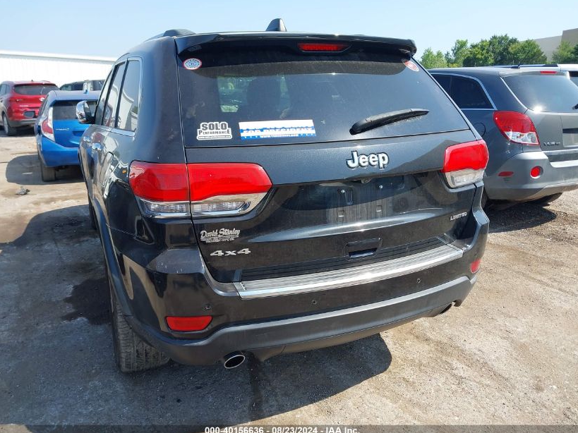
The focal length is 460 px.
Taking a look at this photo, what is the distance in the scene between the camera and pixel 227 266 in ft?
6.65

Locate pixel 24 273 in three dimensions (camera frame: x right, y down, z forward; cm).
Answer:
(-251, 54, 434)

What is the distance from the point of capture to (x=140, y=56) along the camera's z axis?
2550mm

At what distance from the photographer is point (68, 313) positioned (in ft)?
11.7

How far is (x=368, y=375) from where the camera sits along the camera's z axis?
2843 millimetres

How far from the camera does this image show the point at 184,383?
108 inches

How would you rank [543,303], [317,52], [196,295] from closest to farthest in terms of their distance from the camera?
[196,295], [317,52], [543,303]

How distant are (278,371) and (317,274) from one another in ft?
3.30

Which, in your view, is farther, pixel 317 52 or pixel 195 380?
pixel 195 380

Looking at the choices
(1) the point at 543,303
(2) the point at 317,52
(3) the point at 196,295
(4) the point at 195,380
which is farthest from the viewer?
(1) the point at 543,303

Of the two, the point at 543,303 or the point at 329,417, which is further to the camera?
the point at 543,303

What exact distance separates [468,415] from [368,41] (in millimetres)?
2068

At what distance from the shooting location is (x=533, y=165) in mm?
4896

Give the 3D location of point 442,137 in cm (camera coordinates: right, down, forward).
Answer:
(79, -41, 238)

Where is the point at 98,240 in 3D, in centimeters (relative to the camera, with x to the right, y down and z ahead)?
(-215, 27, 518)

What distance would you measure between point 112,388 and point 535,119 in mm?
4725

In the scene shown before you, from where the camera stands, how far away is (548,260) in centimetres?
456

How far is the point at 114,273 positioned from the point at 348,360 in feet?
5.11

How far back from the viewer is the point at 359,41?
2.39m

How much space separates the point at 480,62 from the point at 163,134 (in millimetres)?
76487

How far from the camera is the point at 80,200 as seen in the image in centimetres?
707

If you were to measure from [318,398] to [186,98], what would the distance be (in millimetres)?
1782

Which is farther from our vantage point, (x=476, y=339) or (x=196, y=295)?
(x=476, y=339)
